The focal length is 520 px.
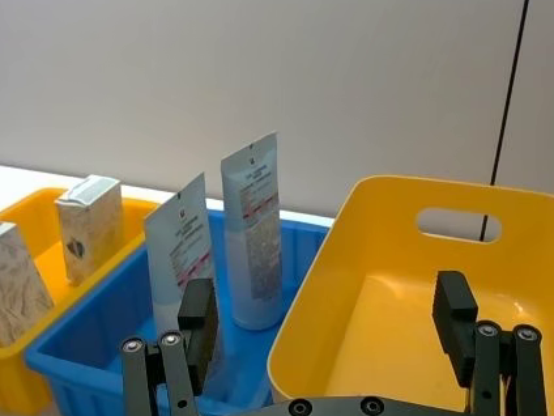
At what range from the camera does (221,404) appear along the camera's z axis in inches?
12.03

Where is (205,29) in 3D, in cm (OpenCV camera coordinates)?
(-8.2, -20.8, 61.3)

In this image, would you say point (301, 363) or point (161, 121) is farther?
point (161, 121)

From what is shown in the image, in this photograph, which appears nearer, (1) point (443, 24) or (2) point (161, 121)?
(1) point (443, 24)

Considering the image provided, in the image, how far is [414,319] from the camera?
1.579ft

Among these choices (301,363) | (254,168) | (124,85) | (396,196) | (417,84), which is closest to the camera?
(301,363)

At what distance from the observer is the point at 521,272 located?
0.487m

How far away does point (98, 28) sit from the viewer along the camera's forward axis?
2.163ft

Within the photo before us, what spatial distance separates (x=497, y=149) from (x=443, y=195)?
0.439ft

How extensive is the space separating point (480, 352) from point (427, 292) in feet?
1.257

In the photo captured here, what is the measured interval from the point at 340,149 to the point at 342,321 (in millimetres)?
239

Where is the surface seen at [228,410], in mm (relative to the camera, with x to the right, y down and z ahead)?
(-29, 121, 303)

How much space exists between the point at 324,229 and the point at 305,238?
2.2cm

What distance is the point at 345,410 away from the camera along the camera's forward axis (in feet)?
0.390

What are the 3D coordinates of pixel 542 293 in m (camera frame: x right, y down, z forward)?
(0.251, 0.081, 0.466)

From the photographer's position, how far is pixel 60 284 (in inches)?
20.92

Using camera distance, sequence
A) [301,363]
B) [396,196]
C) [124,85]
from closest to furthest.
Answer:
[301,363] < [396,196] < [124,85]

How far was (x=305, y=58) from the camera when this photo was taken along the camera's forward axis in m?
0.591

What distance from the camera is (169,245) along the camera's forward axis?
313mm

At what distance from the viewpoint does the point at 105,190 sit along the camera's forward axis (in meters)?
0.492

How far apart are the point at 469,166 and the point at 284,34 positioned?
0.260 metres

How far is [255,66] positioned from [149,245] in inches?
14.59
